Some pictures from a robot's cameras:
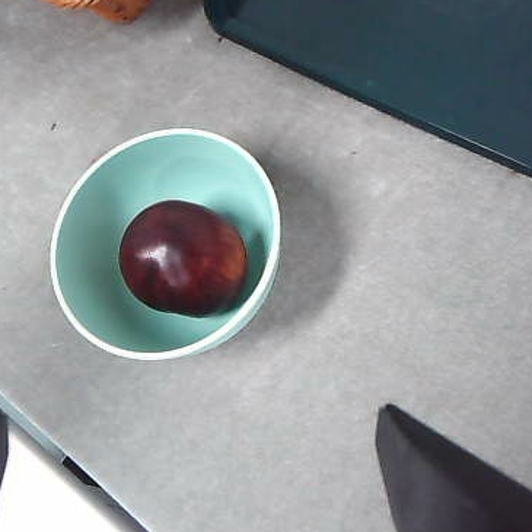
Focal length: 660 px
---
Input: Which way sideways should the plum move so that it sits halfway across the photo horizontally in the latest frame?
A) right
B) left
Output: A) right
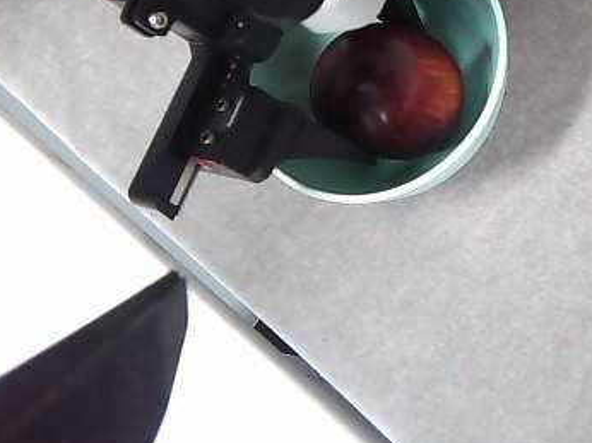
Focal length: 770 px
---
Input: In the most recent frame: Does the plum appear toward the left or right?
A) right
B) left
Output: A) right
